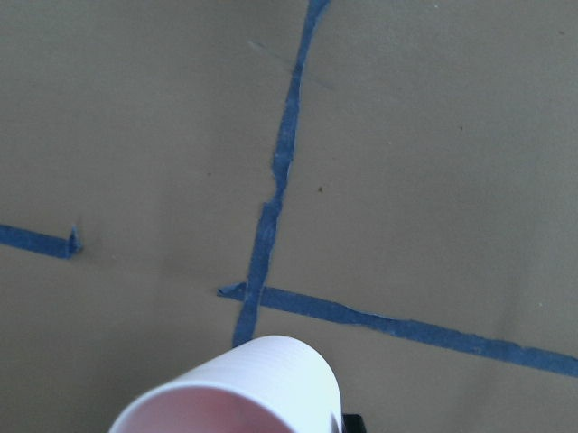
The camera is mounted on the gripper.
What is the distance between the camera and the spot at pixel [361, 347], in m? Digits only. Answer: 0.206
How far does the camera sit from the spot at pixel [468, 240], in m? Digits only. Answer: 0.204
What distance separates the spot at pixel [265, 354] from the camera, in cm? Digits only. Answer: 18.0
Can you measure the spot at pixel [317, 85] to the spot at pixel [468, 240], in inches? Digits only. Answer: 4.2
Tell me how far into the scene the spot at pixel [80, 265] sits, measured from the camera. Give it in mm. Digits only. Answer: 207
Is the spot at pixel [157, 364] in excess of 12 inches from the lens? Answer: no
